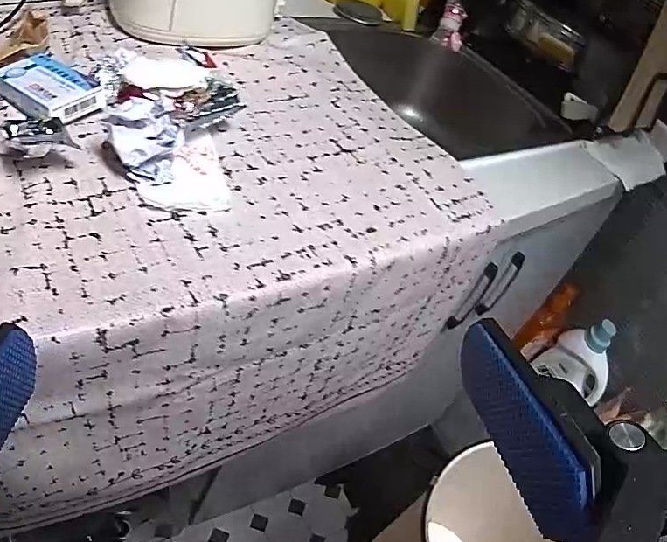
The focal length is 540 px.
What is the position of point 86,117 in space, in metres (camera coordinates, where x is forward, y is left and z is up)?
(0.448, 0.229, 0.139)

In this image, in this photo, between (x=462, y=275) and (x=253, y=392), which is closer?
(x=253, y=392)

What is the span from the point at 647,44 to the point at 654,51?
2.4 centimetres

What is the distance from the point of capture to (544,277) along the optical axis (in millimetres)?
866

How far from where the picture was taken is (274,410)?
548mm

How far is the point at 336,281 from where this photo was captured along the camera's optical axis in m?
0.419

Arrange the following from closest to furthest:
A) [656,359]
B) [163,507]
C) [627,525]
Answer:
[627,525] < [163,507] < [656,359]

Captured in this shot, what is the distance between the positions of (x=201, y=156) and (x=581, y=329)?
898 mm

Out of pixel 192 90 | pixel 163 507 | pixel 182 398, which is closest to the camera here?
pixel 182 398

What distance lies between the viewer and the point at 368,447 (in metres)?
1.150

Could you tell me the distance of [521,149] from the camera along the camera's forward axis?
0.675 m

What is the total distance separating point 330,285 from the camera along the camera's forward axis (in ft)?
1.376

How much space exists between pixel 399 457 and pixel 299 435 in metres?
0.583

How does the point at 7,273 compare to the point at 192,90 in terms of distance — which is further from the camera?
the point at 192,90

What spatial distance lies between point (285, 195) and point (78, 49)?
0.310m

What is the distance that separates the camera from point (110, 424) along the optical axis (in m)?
0.404

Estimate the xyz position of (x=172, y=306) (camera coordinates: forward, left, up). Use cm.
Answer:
(34.4, 10.5, -2.5)

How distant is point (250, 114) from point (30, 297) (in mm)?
307

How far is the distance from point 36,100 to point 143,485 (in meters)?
0.395

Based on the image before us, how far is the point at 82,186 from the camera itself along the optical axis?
389mm

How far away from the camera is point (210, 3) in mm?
541

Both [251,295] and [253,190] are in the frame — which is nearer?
[251,295]

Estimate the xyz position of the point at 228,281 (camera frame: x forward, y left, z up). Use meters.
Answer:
(0.376, 0.073, -0.008)
